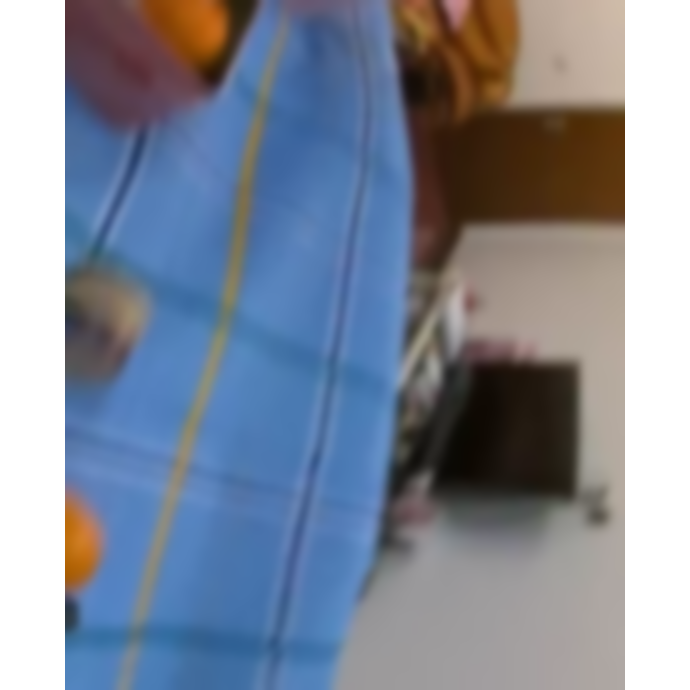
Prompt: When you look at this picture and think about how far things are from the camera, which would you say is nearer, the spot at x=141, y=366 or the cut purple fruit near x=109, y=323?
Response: Checking the spot at x=141, y=366 against the cut purple fruit near x=109, y=323, the one with less depth is the cut purple fruit near x=109, y=323.

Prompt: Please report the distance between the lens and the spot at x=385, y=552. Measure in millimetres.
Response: The spot at x=385, y=552 is at a depth of 1664 mm.

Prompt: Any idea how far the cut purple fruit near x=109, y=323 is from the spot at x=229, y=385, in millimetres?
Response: The cut purple fruit near x=109, y=323 and the spot at x=229, y=385 are 107 mm apart.

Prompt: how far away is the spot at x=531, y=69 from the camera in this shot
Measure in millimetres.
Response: The range from the camera to the spot at x=531, y=69 is 3811 mm.

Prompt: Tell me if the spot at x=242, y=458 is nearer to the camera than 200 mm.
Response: No.

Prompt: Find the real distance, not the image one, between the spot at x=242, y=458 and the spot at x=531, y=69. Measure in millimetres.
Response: A string stretched from the spot at x=242, y=458 to the spot at x=531, y=69 would measure 4287 mm.

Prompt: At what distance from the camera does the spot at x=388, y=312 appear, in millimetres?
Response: The distance between the camera and the spot at x=388, y=312 comes out to 385 mm.

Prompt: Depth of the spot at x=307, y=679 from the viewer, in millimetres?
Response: The depth at the spot at x=307, y=679 is 284 mm.

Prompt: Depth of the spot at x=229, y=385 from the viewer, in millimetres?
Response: Measured from the camera, the spot at x=229, y=385 is 294 mm away.

